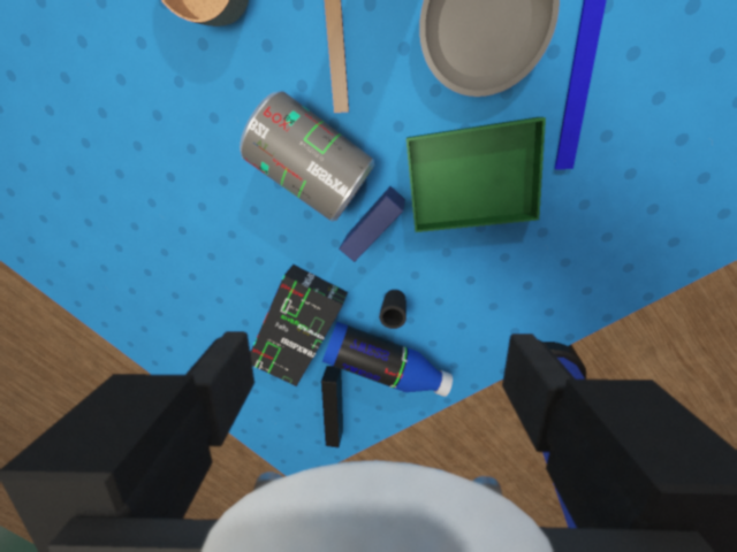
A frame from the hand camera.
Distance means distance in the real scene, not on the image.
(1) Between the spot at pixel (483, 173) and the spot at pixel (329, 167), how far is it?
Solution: about 6.3 inches
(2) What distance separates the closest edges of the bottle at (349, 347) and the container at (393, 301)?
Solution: about 1.4 inches
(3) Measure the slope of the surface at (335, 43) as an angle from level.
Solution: about 0 degrees
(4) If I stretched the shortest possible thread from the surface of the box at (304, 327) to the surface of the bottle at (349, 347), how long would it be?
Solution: about 0.2 inches
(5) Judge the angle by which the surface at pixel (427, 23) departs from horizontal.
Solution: about 50 degrees
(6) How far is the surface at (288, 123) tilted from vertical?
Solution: about 51 degrees
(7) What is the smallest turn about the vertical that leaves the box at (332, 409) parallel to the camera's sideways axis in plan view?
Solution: about 89 degrees
